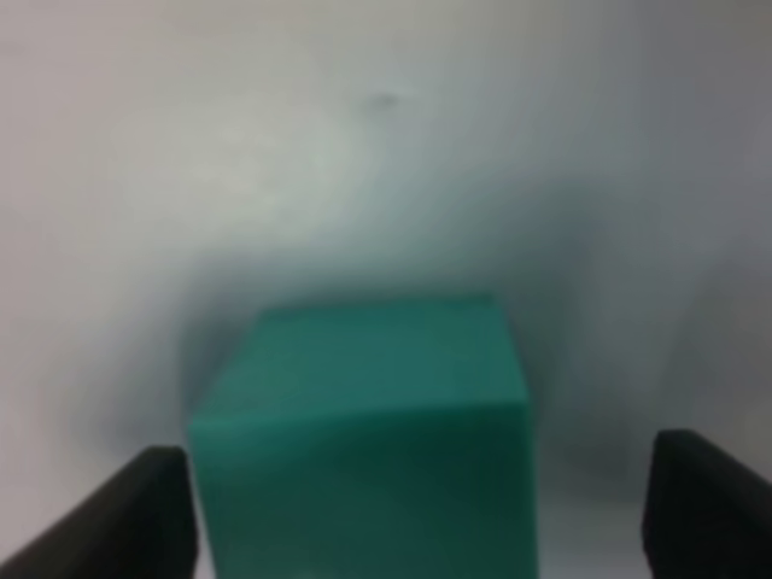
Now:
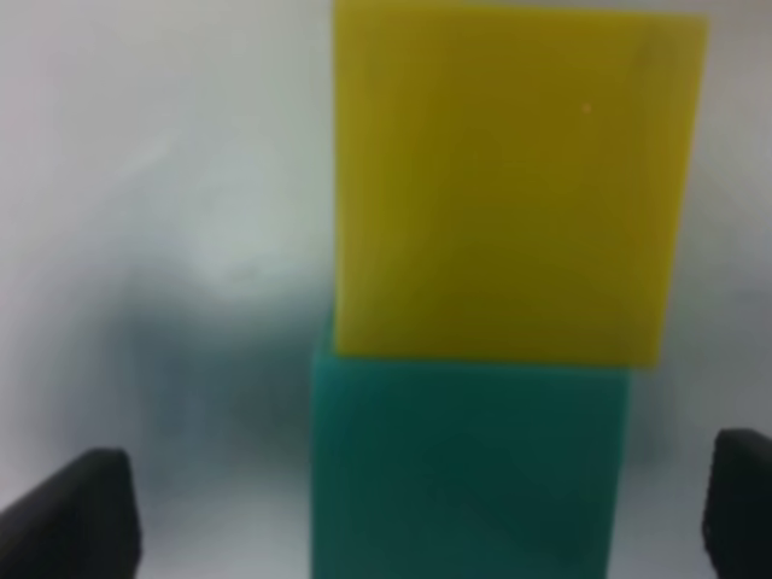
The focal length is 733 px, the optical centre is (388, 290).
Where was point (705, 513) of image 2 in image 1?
on the gripper
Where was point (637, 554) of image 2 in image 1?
out of view
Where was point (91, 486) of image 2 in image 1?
on the gripper
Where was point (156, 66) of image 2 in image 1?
out of view
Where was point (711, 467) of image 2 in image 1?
on the gripper
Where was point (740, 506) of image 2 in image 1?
on the gripper
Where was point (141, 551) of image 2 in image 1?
on the gripper
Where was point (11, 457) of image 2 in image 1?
out of view
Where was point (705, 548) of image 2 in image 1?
on the gripper
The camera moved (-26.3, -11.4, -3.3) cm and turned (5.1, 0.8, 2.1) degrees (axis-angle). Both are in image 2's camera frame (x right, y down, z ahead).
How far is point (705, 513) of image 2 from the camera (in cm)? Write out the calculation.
In image 1: it moves with the camera, so can't triangulate
Depth ~ 11.3 cm
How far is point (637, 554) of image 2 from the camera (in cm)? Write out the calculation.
In image 1: out of view, so can't triangulate
Depth ~ 13.1 cm
